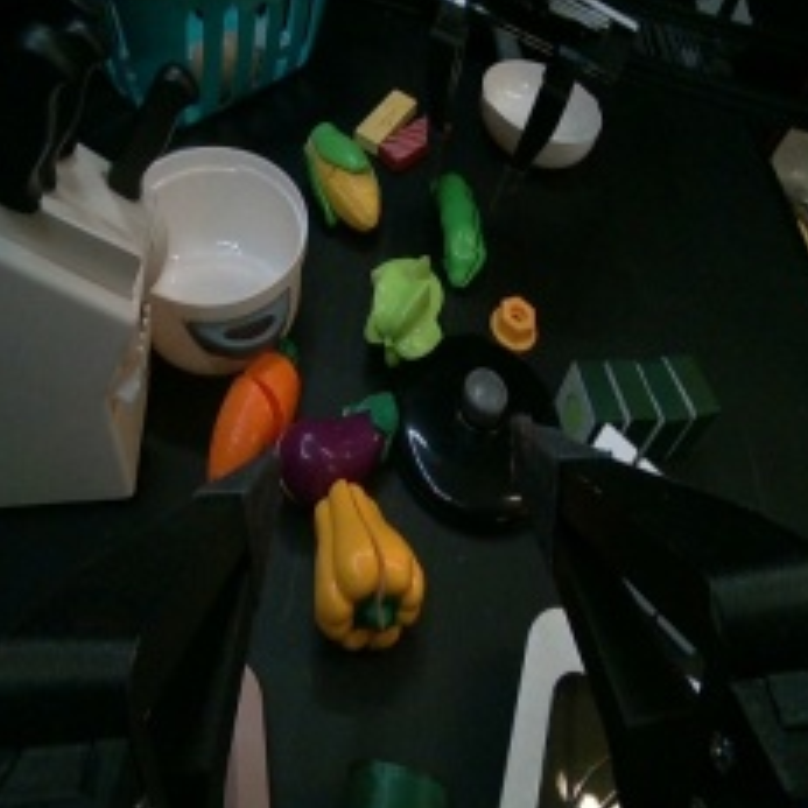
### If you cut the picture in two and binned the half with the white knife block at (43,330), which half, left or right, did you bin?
left

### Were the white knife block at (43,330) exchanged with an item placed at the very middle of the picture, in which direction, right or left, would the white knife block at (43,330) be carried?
right

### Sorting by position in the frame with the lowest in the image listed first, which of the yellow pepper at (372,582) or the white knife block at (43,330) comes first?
the yellow pepper

